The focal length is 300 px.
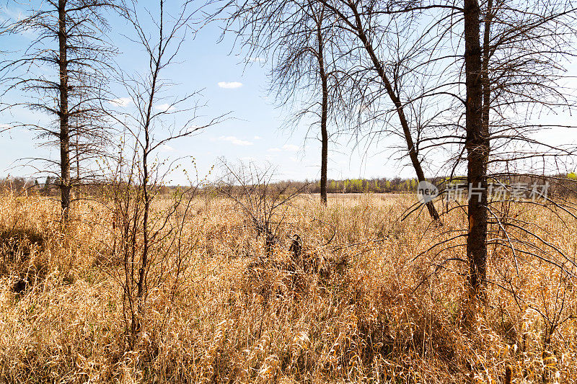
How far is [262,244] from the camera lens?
4.50m

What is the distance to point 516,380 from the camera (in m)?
2.22

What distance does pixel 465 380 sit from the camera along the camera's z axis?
8.20 feet

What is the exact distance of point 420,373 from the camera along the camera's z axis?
8.31 ft

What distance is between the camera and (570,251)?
492cm

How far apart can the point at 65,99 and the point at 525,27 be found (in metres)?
7.50

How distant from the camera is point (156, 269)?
373 centimetres

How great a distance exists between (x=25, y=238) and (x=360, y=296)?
225 inches

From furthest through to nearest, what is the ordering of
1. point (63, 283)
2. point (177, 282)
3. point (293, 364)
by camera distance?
point (63, 283), point (177, 282), point (293, 364)

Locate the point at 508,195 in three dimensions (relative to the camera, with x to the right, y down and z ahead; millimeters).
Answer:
(2564, 42, 3482)

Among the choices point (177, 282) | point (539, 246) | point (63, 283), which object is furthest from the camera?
point (539, 246)

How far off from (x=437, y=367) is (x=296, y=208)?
6.51 meters

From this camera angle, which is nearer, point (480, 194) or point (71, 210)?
point (480, 194)

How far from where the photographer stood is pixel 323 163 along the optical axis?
12.3m

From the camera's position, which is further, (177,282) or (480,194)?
(177,282)

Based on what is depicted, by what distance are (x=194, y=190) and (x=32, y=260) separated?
3.13 metres

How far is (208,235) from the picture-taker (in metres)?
6.98

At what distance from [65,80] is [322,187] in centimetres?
896

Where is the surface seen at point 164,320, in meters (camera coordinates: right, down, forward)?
(-1.25, 1.30, 3.01)

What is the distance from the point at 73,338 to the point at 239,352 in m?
1.60

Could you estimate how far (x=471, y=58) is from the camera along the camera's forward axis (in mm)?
2994

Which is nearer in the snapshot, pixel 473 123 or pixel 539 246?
pixel 473 123

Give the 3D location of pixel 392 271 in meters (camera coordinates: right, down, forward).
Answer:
(1.32, 1.02, 3.79)
